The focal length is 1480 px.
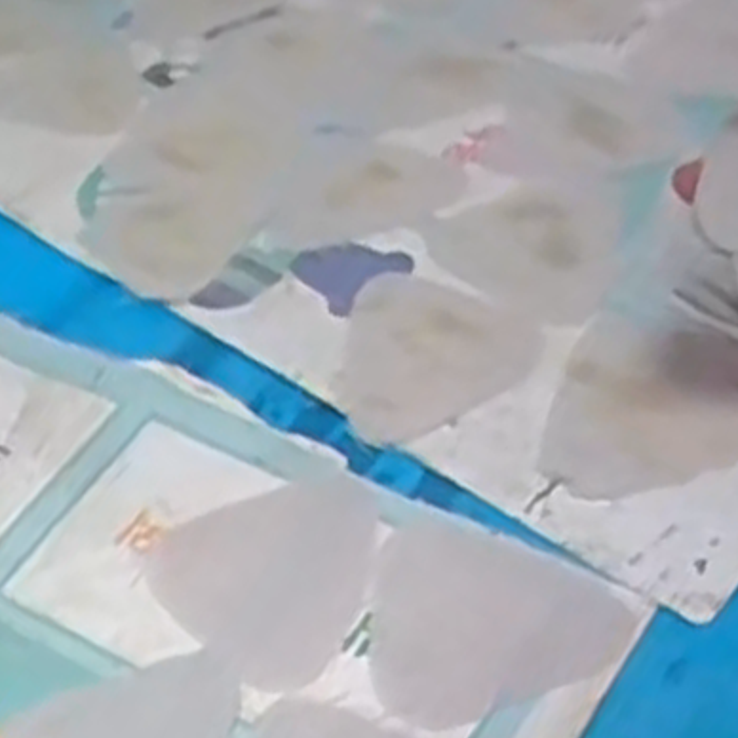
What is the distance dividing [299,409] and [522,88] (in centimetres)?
15.9

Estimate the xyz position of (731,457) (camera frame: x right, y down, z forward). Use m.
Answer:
(0.097, 0.024, 0.393)

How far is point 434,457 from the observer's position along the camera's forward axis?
0.41 m

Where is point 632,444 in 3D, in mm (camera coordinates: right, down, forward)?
(72, 20, 400)

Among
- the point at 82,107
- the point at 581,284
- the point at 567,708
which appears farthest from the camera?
the point at 82,107

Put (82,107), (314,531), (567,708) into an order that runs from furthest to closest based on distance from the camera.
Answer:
1. (82,107)
2. (314,531)
3. (567,708)

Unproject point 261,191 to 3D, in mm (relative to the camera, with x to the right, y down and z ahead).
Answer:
(-35, -58, 489)

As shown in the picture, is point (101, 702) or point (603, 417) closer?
point (101, 702)

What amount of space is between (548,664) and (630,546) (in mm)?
42

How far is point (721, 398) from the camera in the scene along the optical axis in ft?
1.33

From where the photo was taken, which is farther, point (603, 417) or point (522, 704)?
point (603, 417)

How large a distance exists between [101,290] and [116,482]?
86mm

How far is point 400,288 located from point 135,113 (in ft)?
0.45

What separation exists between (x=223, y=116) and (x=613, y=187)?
0.14m

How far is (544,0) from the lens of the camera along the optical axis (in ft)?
1.83

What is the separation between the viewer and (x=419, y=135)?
50.4cm

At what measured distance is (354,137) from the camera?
503 mm

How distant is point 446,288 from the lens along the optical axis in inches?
17.66

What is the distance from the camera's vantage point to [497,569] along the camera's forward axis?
37.7 cm

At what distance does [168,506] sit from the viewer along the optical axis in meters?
0.40

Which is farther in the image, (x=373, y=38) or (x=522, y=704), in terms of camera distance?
(x=373, y=38)

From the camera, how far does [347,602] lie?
37.3 centimetres

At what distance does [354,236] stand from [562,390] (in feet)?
0.29
